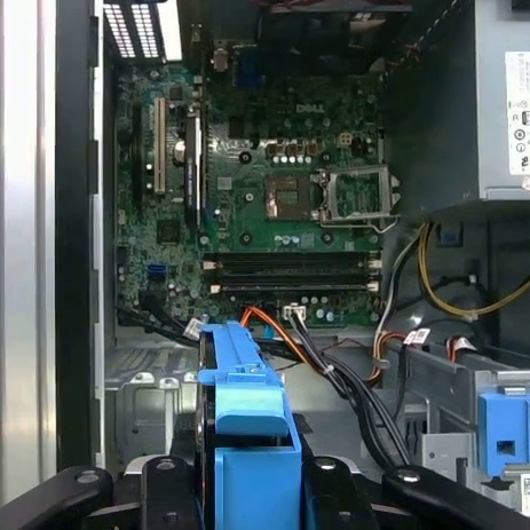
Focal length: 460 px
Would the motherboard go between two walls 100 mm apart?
no
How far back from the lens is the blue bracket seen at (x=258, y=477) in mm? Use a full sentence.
The distance from the camera to the blue bracket seen at (x=258, y=477) is 110 mm.
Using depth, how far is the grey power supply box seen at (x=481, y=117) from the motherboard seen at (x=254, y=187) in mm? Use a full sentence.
Taking depth into account, the grey power supply box seen at (x=481, y=117) and the motherboard seen at (x=254, y=187) are 190 mm apart.
